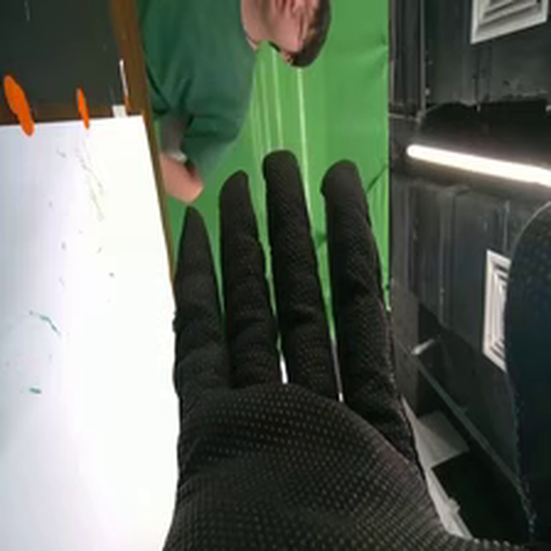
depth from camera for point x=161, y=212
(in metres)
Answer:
That's 0.478 metres.
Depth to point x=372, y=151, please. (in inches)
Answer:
56.9 inches.
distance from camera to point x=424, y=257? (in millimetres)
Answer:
Looks like 2439 millimetres.
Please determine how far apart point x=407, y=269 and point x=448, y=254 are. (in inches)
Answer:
Just about 20.3 inches.
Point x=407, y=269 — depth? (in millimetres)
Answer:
2686 millimetres, roughly.
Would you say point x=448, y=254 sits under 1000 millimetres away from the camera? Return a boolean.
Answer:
false
